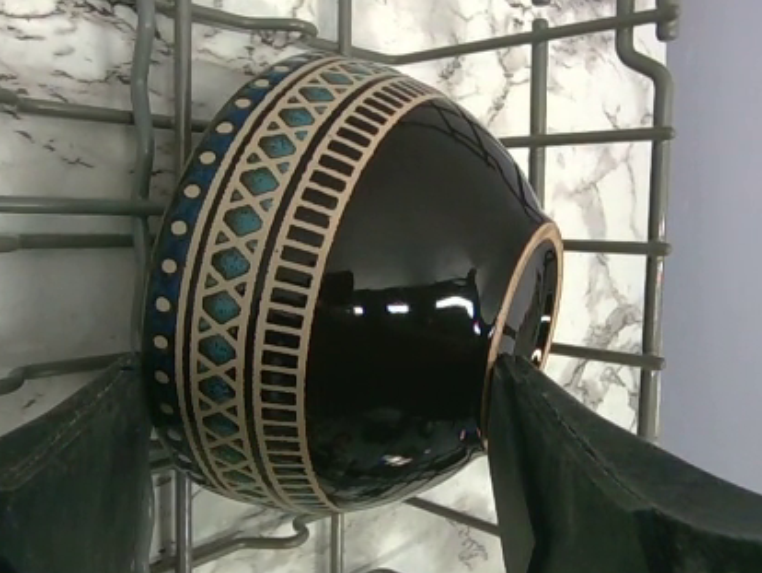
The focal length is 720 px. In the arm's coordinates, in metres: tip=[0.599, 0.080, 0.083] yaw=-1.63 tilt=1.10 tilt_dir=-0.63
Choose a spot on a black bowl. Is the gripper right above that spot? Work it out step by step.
Black bowl: pixel (356, 328)
Spot straight below the gripper: (332, 372)
Offset right in the picture ≈ -0.013 m (measured parallel to the ground, though from here the point appears right of the landing spot)
Offset up in the picture ≈ 0.011 m
Picture right, in the arm's axes = (cos(yaw), sin(yaw)) = (cos(-1.63), sin(-1.63)) = (-0.059, -0.998)
Picture up, in the arm's axes = (-sin(yaw), cos(yaw)) = (0.998, -0.059)
Move = offset right × picture right + offset up × picture up = -0.013 × (-0.059, -0.998) + 0.011 × (0.998, -0.059) = (0.012, 0.012) m
New position = tip + move = (0.599, 0.080) + (0.012, 0.012) = (0.611, 0.092) m
Length of the move = √(0.012² + 0.012²) = 0.017 m
Lined up (within 0.02 m)? 0.017 < 0.02, so yes
